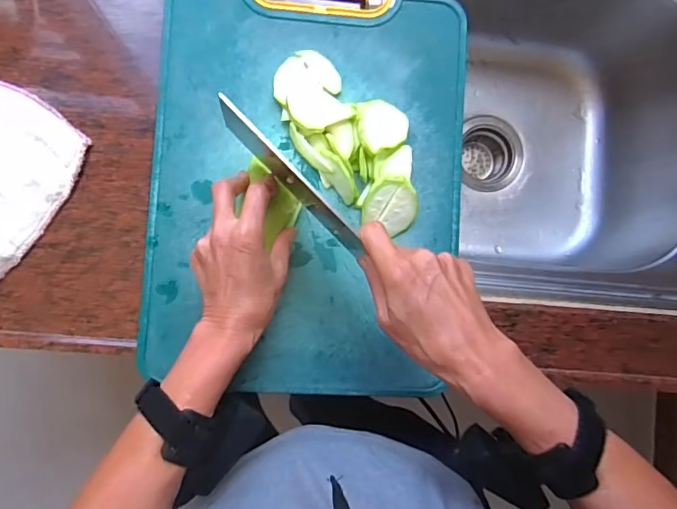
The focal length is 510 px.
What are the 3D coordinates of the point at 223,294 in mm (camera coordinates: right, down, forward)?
(-90, 31, 394)

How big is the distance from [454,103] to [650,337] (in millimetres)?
315

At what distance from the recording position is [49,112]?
0.475 meters

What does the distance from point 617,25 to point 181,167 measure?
0.581 metres

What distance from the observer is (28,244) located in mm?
471

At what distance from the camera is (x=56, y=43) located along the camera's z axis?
1.585ft

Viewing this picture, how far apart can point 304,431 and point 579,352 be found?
290 millimetres

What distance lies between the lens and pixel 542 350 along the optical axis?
51.7cm

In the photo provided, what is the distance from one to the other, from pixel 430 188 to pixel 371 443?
0.806ft

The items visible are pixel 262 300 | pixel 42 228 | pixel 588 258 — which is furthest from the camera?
pixel 588 258

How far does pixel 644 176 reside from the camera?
2.195ft

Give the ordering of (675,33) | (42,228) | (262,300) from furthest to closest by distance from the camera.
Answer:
(675,33) > (42,228) > (262,300)

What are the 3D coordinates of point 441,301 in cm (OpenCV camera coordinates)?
(6.8, 3.1, 33.7)

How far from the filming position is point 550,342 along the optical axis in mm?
519

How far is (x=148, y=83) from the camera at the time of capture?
48.3 centimetres

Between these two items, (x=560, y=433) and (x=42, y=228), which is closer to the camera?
(x=560, y=433)

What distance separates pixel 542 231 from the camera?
0.752m

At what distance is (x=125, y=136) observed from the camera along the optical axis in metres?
0.483

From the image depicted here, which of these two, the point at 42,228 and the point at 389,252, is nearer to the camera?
the point at 389,252

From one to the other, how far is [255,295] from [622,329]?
380mm

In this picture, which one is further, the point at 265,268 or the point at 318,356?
the point at 318,356

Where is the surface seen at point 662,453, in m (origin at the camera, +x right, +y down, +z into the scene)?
(0.844, 0.517, 1.332)

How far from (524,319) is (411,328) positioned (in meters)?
0.231
